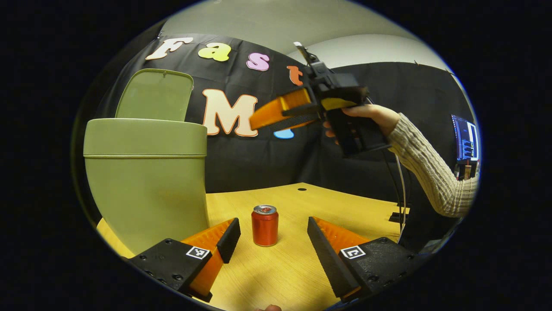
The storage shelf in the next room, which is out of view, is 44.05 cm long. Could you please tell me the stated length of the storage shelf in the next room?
44.05 cm
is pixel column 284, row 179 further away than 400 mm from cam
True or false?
true
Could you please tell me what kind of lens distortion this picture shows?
Round, fisheye-style distortion
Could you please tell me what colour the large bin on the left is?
The bin is a pale olive green.
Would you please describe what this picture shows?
A fisheye view shows a red can on a yellowish wooden table between two black and orange gripper jaws, with a green bin on the left, a person's arm holding another black and orange gripper on the right, and colourful letters on a dark backdrop.
